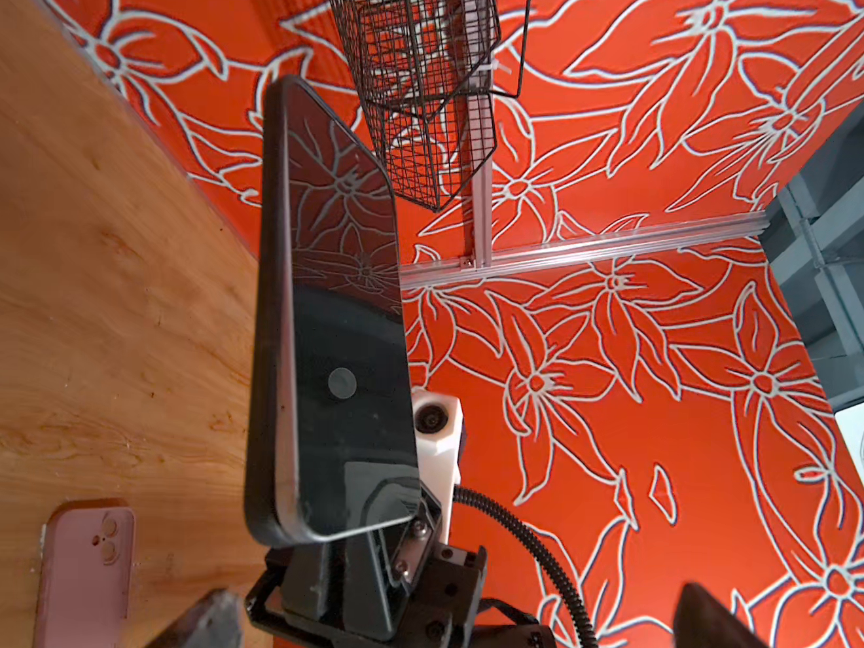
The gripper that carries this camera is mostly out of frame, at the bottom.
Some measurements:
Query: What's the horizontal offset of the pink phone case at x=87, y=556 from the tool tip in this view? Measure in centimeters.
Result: left by 29.0
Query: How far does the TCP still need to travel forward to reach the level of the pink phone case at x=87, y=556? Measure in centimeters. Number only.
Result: 18.8
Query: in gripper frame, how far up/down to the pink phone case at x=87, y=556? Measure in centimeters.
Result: down by 20.6
